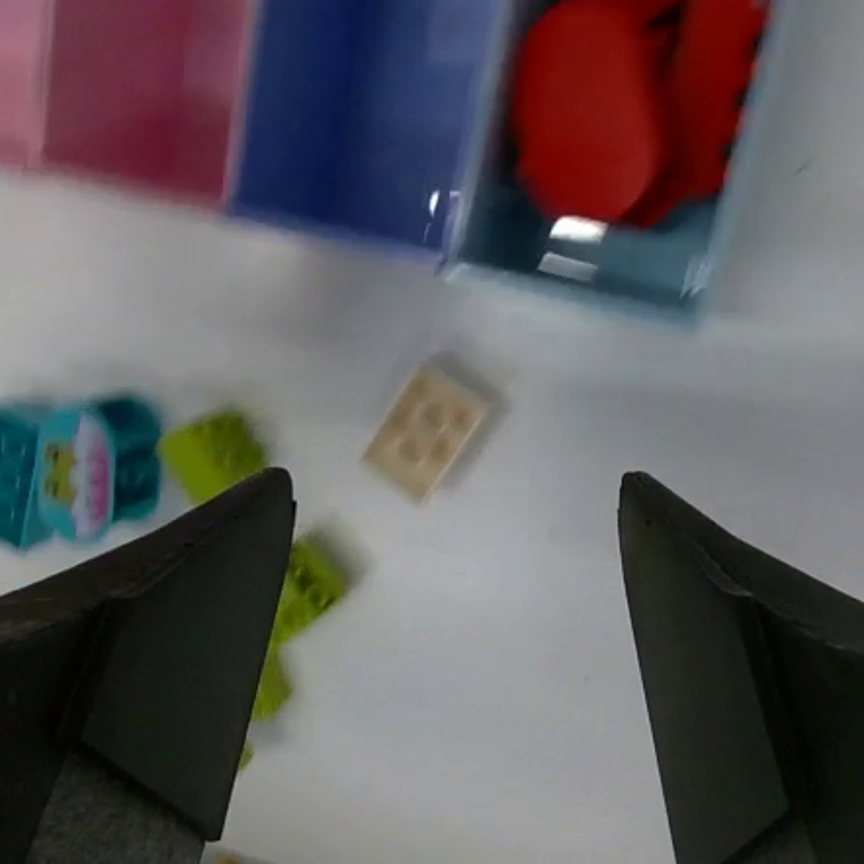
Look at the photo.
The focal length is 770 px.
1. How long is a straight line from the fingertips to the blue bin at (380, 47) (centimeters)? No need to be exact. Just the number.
20
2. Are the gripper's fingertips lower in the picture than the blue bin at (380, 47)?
yes
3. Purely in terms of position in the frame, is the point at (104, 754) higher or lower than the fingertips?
lower
